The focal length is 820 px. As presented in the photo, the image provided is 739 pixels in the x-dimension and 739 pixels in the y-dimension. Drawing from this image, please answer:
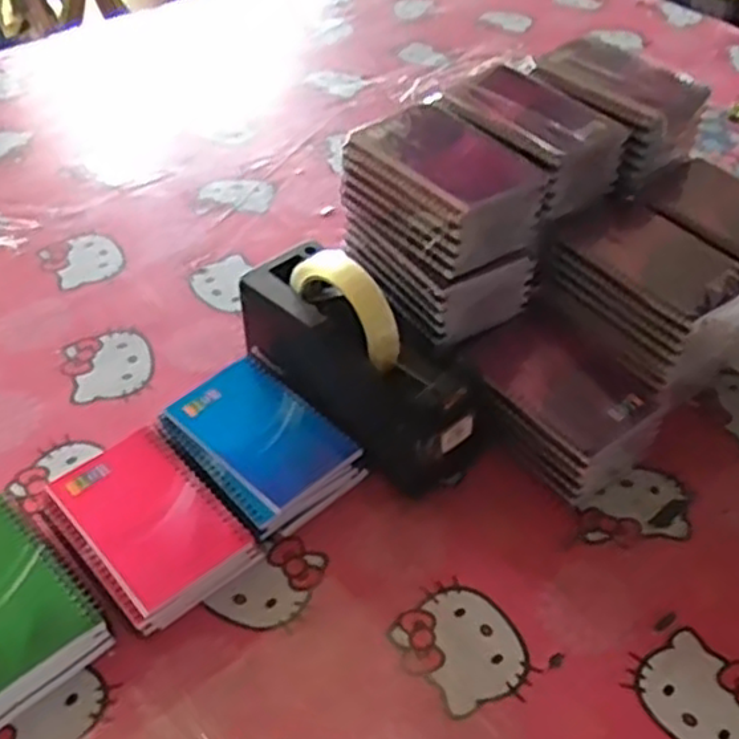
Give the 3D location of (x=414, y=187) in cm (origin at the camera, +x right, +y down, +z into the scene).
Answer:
(3.2, -12.7, 58.1)

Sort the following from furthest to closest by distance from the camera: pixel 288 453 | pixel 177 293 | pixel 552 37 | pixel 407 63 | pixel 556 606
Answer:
pixel 552 37, pixel 407 63, pixel 177 293, pixel 288 453, pixel 556 606

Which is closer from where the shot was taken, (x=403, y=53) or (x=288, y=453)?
(x=288, y=453)

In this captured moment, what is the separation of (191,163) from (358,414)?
0.452 m

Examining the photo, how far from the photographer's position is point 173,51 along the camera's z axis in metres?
1.095

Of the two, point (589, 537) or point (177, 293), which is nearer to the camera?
point (589, 537)

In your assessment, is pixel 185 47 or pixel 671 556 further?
pixel 185 47

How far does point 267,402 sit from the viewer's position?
0.620 metres

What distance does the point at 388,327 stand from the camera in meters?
0.575

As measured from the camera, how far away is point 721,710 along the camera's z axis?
489 mm

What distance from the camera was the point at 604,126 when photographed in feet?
2.091

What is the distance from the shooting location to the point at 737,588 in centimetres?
54.6

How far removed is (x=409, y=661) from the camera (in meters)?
0.507

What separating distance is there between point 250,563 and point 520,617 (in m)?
0.182

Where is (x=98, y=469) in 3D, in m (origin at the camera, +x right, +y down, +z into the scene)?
(-0.188, 0.069, 0.569)

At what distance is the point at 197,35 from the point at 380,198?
0.694m

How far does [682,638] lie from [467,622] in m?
0.138

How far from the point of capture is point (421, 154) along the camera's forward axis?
1.960ft

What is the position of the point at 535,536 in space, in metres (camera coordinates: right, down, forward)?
(0.117, 0.118, 0.572)

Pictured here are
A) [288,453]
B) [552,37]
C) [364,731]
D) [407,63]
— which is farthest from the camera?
[552,37]

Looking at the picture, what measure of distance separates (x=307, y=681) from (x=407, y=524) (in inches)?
5.19

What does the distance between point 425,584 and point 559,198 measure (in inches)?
11.94

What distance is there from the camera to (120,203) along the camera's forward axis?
2.798ft
